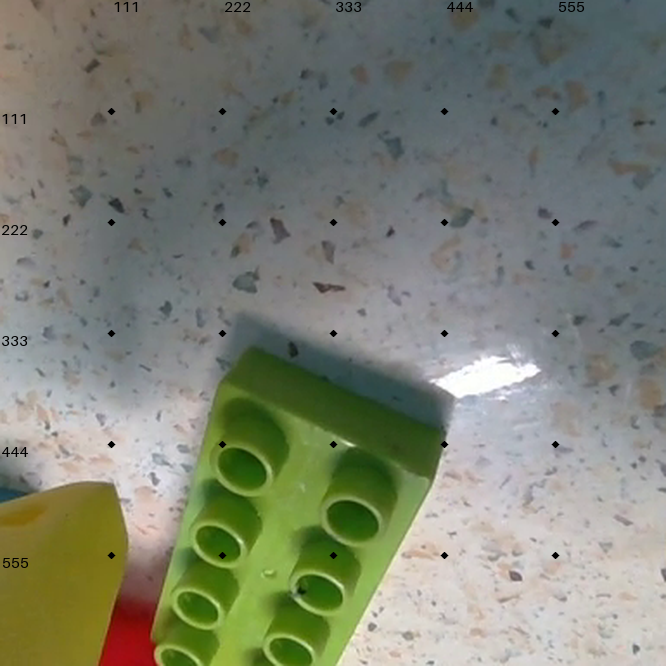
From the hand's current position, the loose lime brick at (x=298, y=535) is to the left.
